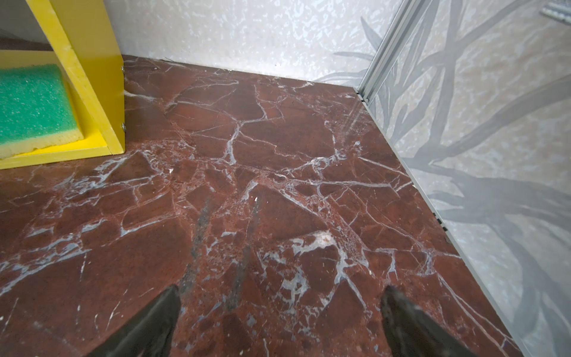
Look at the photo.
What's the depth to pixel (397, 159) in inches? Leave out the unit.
13.2
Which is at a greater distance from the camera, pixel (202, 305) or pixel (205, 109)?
pixel (205, 109)
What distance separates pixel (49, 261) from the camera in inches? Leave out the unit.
6.3
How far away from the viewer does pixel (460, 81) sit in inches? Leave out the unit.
12.4
